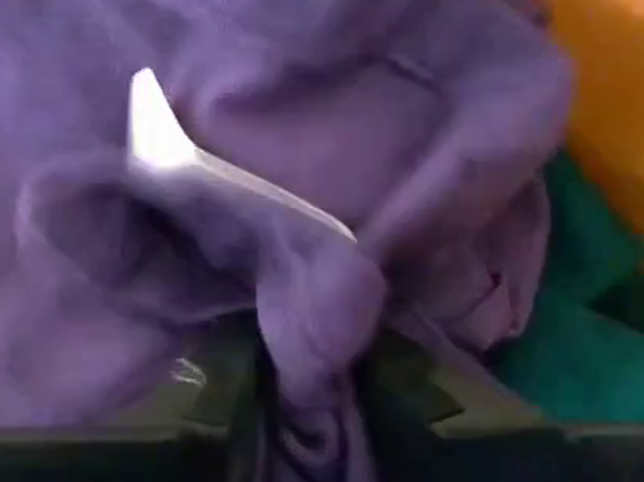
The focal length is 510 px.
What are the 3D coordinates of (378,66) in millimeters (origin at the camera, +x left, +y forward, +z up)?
(-11, 99, 33)

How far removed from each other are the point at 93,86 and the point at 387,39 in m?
0.064

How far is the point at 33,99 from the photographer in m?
0.111

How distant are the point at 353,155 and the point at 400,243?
0.018m

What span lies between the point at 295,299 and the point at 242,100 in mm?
38

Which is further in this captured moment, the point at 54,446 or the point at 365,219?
the point at 365,219

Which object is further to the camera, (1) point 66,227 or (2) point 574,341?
(2) point 574,341

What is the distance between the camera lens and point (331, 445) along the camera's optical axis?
80mm

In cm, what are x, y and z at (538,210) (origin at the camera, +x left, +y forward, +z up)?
(-4.6, 11.5, 0.7)

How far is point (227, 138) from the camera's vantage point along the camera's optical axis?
9.1cm

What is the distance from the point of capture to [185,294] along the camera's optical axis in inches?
3.88

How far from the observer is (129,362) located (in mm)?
94

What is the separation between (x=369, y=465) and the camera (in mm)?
80

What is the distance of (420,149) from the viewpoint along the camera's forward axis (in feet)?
0.316

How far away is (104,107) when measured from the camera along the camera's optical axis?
107 mm

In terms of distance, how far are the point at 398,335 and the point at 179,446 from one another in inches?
2.26

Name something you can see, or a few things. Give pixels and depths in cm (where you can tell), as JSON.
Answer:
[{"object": "purple towel", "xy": [227, 163], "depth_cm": 9.0}, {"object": "dark green towel", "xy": [602, 302]}]

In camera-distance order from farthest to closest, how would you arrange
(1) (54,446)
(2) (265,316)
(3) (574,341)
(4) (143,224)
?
(3) (574,341) → (4) (143,224) → (2) (265,316) → (1) (54,446)
